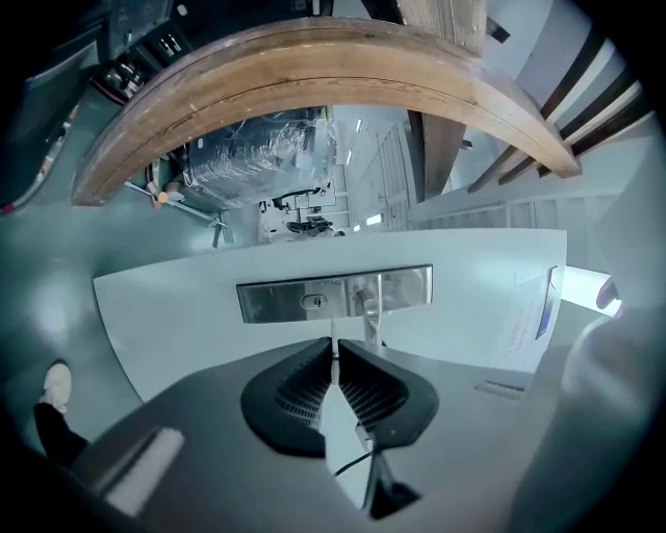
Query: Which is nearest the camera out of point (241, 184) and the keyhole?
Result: the keyhole
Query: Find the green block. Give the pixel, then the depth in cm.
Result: not in view
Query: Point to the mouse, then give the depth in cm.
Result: not in view
